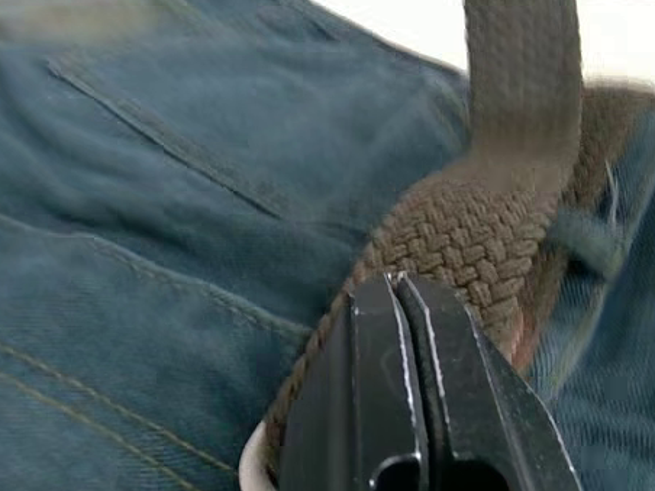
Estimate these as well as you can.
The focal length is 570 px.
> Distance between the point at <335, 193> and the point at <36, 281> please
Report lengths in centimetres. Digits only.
8.9
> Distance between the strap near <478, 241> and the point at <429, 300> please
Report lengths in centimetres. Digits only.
3.9
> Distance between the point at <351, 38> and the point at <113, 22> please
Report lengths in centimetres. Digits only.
12.2
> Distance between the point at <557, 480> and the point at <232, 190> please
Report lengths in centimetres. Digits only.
13.9
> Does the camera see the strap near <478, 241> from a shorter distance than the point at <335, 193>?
yes
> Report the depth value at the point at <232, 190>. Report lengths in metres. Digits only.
0.178
